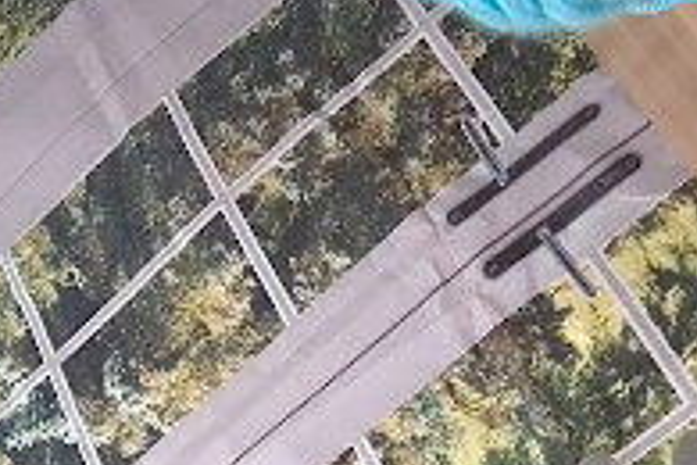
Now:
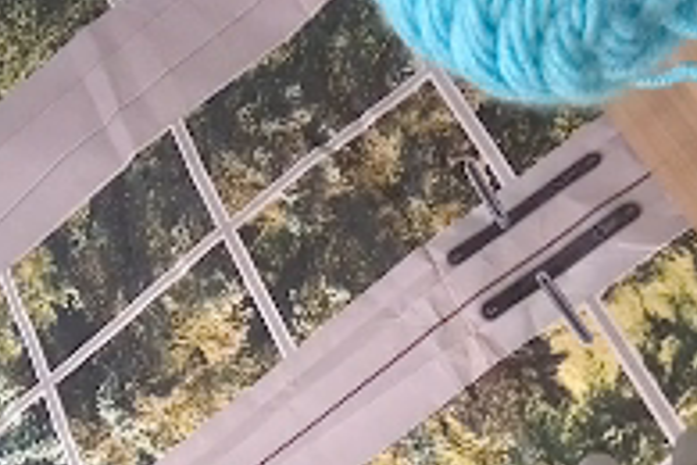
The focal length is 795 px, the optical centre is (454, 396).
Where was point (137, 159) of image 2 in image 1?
[131, 133]
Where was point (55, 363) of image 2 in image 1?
[59, 342]
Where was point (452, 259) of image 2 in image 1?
[451, 219]
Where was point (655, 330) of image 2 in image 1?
[660, 281]
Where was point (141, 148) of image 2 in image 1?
[134, 122]
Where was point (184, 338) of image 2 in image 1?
[186, 311]
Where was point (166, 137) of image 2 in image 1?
[159, 110]
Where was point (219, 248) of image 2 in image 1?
[218, 219]
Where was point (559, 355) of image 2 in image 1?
[563, 311]
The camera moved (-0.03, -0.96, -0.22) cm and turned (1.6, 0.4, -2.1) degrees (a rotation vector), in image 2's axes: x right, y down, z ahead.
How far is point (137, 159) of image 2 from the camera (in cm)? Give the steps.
In image 1: (131, 133)
Lens distortion: small, but non-square pixels can throw off triangulation
Estimated depth ≈ 68.0 cm
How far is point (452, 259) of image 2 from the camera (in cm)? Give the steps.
In image 1: (451, 219)
Lens distortion: small, but non-square pixels can throw off triangulation
Estimated depth ≈ 56.7 cm
